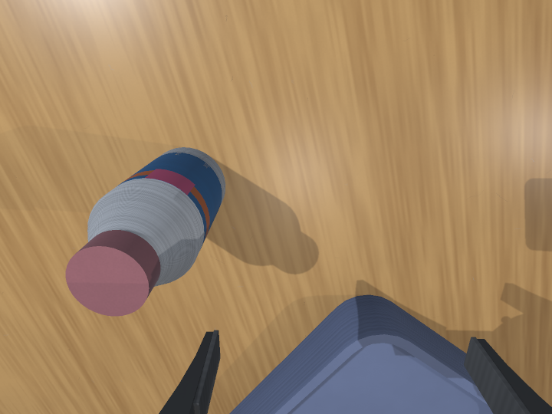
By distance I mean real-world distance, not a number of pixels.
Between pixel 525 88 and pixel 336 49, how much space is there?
0.377ft

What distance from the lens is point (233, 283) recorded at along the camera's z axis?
259 mm

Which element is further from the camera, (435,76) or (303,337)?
(303,337)

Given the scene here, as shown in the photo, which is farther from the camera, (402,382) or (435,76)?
(402,382)

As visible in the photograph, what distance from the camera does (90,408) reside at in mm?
311

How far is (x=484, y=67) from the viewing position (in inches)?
7.89

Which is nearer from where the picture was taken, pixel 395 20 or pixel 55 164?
pixel 395 20

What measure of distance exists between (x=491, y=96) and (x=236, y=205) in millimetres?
171

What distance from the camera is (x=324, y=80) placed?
0.20m

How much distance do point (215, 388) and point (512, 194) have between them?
27.7 centimetres

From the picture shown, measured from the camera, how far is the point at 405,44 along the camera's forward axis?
0.645 feet

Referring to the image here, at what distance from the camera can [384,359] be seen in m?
0.28

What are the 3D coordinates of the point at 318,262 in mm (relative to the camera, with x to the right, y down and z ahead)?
(31, 40, 251)

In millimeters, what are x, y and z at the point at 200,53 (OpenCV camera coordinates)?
(-44, -89, 200)

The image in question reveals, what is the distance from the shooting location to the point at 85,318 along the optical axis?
10.78 inches

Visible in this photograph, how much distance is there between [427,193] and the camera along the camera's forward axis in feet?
0.75

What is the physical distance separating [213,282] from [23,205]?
0.14 meters
